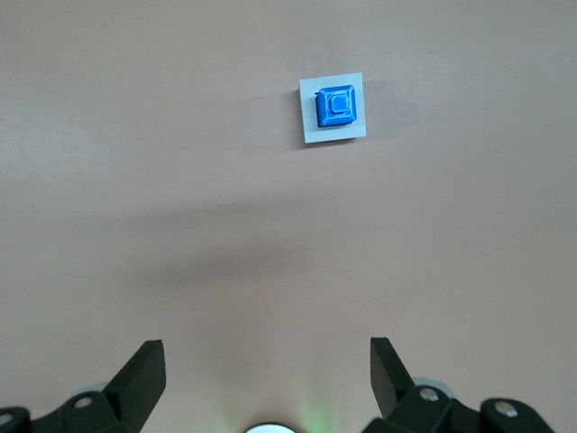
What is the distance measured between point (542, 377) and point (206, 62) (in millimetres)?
849

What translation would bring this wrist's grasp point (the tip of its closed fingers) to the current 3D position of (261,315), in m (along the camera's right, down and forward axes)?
(-0.048, 0.130, 0.495)

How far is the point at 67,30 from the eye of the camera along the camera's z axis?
55.8cm

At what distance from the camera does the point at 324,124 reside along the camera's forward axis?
1.633 feet

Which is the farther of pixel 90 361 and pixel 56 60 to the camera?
pixel 90 361

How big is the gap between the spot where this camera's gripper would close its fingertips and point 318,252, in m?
0.474

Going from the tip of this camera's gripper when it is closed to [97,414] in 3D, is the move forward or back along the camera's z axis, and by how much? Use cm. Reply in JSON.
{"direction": "back", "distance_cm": 6.3}

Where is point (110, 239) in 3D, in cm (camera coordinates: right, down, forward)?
(-33.0, 4.1, 62.6)

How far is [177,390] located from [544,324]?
0.716 m

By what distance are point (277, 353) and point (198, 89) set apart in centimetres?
49.7

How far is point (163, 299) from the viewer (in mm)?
646

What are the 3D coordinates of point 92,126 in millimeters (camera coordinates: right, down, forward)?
(-341, -154, 587)

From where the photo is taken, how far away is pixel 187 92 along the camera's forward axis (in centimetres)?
57.6

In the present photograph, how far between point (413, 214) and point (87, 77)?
59.9 cm

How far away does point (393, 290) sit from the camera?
638 mm

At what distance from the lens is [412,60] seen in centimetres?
56.2

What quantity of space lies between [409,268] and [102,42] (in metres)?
0.648

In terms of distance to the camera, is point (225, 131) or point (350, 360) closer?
point (225, 131)

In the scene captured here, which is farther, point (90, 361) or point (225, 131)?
point (90, 361)

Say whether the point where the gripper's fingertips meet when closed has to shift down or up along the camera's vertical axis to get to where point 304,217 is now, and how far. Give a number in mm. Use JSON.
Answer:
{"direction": "up", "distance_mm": 52}

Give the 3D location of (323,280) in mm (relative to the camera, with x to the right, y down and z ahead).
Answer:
(56, 117, 636)

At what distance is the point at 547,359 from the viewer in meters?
0.661

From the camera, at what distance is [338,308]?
0.645 meters

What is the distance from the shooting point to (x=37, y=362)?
26.54 inches

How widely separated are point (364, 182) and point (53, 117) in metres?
0.542
